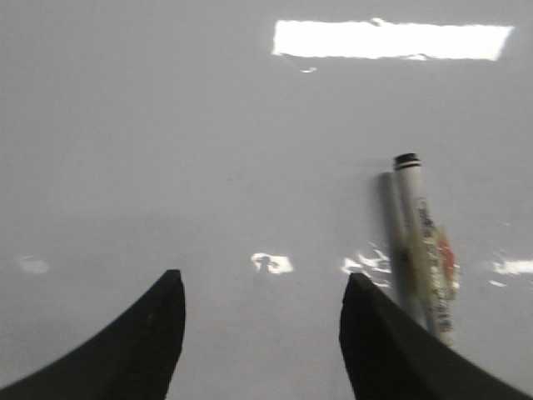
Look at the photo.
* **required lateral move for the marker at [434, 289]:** right
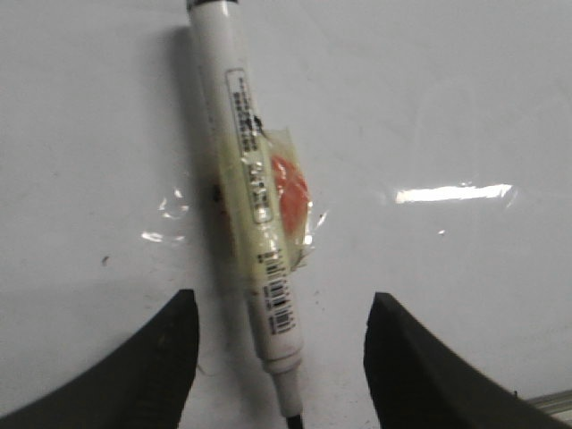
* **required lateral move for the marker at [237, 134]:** left
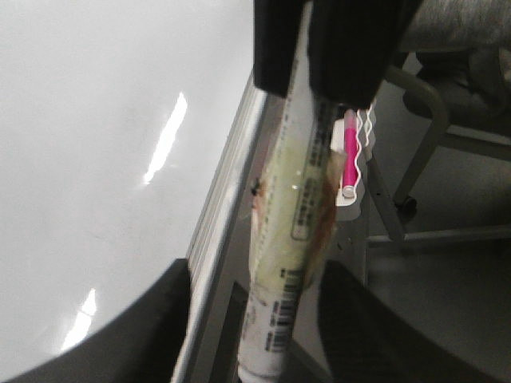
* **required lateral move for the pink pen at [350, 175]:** right
